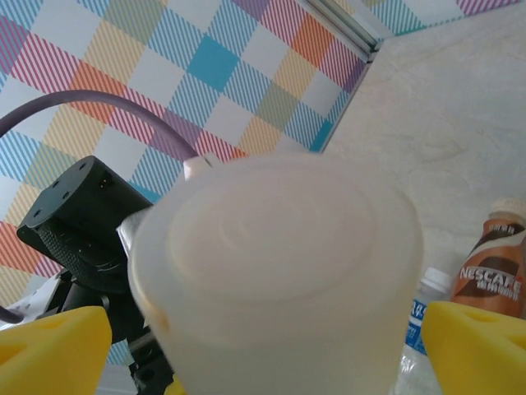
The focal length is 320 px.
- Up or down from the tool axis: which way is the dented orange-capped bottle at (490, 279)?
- Down.
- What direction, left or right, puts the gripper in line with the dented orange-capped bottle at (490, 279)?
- Right.
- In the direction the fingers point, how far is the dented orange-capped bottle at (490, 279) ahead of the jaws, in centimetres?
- 17.0cm.
